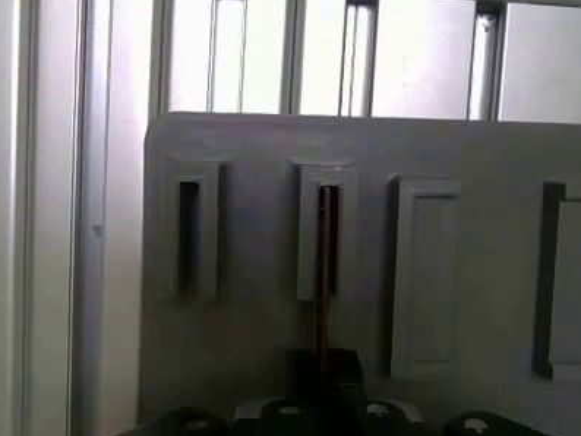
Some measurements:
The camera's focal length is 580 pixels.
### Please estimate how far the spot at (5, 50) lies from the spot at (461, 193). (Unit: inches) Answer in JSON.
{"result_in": 5.6}

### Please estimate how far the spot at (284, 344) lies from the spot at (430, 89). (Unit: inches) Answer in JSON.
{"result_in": 3.5}

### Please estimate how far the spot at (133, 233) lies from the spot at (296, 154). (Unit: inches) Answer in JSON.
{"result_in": 2.2}

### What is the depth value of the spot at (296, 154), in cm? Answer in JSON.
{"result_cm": 16.5}

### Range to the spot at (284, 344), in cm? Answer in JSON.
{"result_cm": 17.1}

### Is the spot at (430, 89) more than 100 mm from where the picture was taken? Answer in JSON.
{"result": true}

